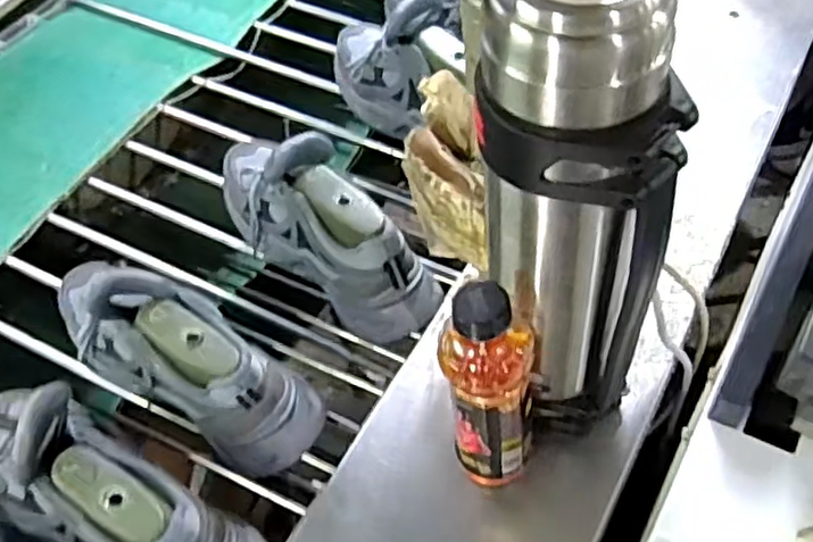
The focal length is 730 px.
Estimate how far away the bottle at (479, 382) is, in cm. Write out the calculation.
Opposite edges: (484, 278), (484, 485)
Actual span parallel to the image plane ≈ 16.3 cm
Span in pixels = 485 - 278 = 207 px
Depth = focal length × actual span / span in pixels = 730 × 16.3 / 207 = 57.5 cm
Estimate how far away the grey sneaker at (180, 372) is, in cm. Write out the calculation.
Opposite edges: (65, 277), (312, 446)
Actual span parallel to the image plane ≈ 27.2 cm
Span in pixels = √((312 - 65)² + (446 - 277)²) = 299 px
Depth = focal length × actual span / span in pixels = 730 × 27.2 / 299 = 66.4 cm
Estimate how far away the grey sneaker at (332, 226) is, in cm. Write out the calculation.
Opposite edges: (249, 141), (403, 339)
Actual span parallel to the image plane ≈ 26.4 cm
Span in pixels = √((403 - 249)² + (339 - 141)²) = 251 px
Depth = focal length × actual span / span in pixels = 730 × 26.4 / 251 = 76.8 cm
